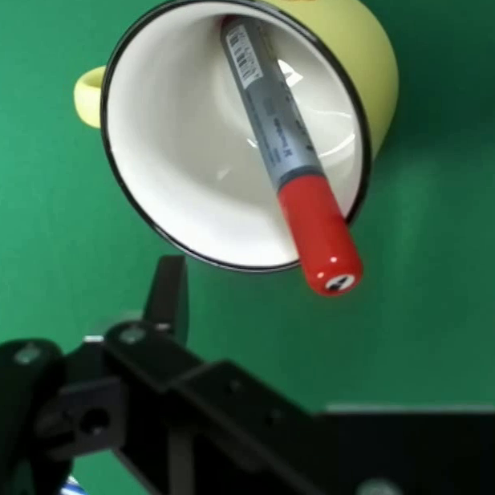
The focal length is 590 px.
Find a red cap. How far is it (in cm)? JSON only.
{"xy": [330, 261], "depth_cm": 17.2}
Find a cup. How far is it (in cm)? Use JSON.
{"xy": [159, 100], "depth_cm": 22.0}
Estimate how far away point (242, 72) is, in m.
0.223
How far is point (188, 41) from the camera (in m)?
0.215
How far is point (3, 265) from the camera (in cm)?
41.5
